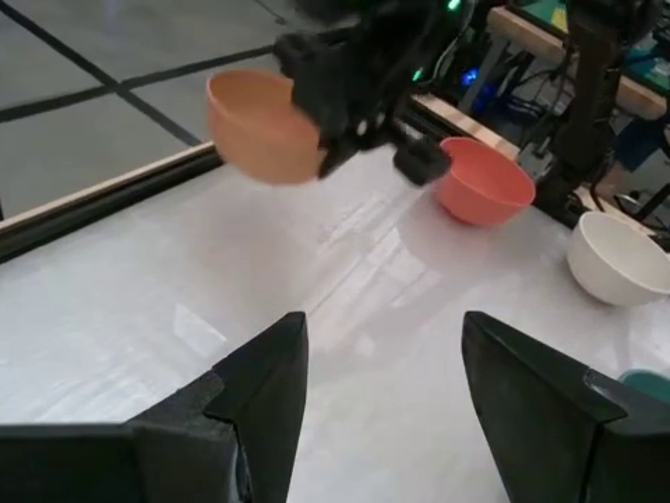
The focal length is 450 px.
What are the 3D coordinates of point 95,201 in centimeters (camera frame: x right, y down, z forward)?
(-23.7, -4.9, 45.1)

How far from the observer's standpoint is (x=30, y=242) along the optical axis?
1.316ft

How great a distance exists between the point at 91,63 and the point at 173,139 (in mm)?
665

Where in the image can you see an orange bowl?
(258, 129)

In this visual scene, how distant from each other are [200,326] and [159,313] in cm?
3.7

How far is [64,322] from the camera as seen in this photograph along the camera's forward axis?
1.198 feet

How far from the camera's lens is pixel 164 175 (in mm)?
509

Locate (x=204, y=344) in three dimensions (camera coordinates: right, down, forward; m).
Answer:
(-0.113, 0.080, 0.393)

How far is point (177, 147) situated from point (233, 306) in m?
1.725

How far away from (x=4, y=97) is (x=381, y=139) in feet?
6.794

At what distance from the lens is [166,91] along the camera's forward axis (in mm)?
2277

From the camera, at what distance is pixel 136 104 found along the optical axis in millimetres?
2113

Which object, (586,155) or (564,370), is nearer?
(564,370)

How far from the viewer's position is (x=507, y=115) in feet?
9.384

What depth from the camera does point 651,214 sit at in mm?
2650

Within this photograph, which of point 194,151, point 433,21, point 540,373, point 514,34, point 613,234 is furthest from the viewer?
point 514,34

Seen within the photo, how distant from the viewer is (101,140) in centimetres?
184.9

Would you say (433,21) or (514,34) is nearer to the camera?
(433,21)
